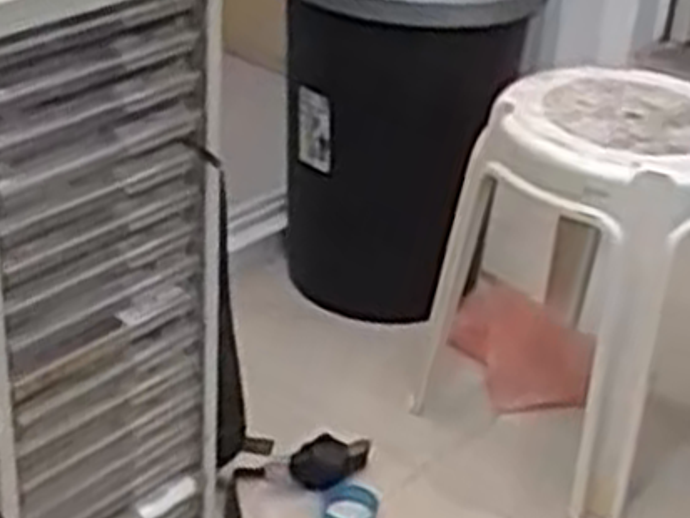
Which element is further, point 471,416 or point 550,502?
point 471,416

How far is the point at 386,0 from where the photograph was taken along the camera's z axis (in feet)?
5.551

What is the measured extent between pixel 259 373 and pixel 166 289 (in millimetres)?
525

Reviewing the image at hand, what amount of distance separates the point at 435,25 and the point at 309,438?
547mm

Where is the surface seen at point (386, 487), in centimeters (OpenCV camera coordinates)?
(5.2, 28.1, 165.0)

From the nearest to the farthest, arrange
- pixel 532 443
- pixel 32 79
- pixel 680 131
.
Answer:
1. pixel 32 79
2. pixel 680 131
3. pixel 532 443

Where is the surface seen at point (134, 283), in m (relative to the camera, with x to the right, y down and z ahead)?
(-0.205, 0.024, 1.308)

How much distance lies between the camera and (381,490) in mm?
1642

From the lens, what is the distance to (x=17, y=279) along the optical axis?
3.981 feet

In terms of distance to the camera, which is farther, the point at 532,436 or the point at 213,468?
the point at 532,436

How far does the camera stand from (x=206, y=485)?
1.515 metres

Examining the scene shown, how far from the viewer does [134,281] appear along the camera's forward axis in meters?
1.307

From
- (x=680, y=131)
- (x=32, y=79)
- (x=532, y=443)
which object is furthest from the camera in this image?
(x=532, y=443)

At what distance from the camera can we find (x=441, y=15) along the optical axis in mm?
1692

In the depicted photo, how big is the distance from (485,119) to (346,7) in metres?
0.237

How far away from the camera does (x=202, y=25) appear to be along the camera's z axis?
1.229 metres

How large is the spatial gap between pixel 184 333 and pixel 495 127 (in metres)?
0.496

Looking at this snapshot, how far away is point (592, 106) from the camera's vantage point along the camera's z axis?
1595 mm

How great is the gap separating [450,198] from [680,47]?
47.98 inches

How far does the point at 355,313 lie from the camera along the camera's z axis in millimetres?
2046

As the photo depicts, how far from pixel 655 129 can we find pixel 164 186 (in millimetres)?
612

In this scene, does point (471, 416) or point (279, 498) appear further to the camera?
point (471, 416)

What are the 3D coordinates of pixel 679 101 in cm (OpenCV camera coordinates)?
(39.7, -18.8, 158.1)
